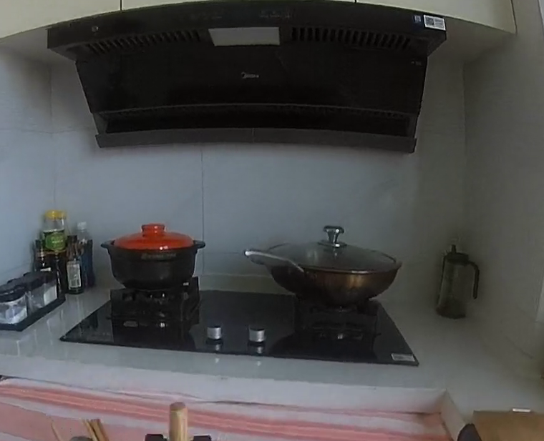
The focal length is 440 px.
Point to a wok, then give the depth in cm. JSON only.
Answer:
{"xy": [326, 273], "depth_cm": 89.3}

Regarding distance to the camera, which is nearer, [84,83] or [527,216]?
[527,216]

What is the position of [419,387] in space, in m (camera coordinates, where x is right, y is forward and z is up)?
(0.281, 0.732, -0.283)

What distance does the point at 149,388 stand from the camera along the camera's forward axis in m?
0.74

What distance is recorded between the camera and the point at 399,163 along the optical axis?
127.6cm

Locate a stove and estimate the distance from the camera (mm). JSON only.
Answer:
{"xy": [240, 329], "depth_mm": 960}

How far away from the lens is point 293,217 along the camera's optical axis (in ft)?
4.28

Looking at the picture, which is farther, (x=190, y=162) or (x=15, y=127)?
(x=190, y=162)

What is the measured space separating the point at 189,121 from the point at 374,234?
0.62 meters

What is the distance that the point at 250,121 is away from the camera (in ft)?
3.88

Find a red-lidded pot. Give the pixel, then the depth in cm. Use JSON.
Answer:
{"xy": [154, 258], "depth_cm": 97.2}

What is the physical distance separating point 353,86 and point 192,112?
1.407 ft

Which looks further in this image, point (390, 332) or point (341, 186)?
point (341, 186)

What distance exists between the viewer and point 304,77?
109.1 cm

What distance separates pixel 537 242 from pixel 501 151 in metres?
0.28

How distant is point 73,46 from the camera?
3.019ft

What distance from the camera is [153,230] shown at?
103.1 centimetres

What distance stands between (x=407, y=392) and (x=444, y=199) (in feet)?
2.36

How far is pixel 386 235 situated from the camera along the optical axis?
1294 mm

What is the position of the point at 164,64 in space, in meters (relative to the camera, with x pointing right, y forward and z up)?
(-0.251, 1.068, 0.413)
